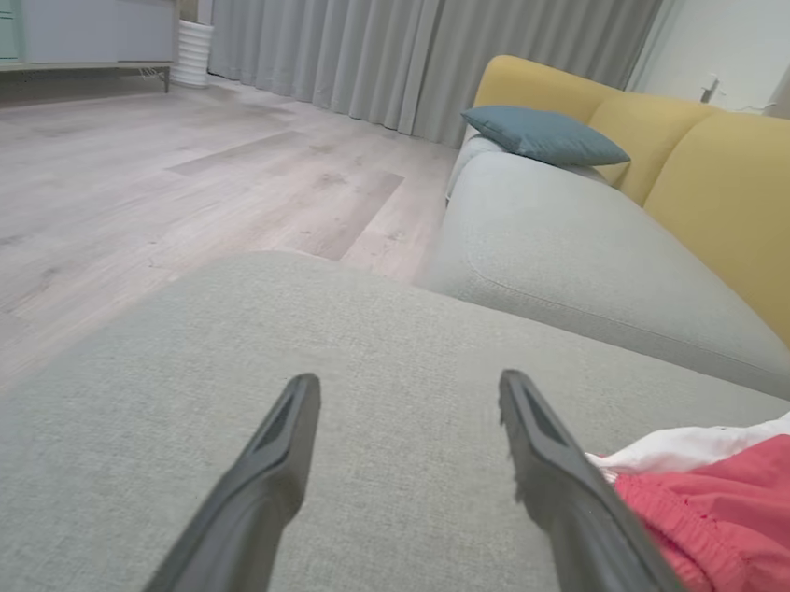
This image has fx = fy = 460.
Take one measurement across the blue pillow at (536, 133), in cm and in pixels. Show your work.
Actual span: about 66.6 cm
Opposite edges: (462, 115), (628, 156)
Span in the image = sqrt((628 - 462)^2 + (156 - 115)^2) = 171 px
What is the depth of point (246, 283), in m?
0.395
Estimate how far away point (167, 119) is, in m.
2.119
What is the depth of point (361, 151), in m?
2.613
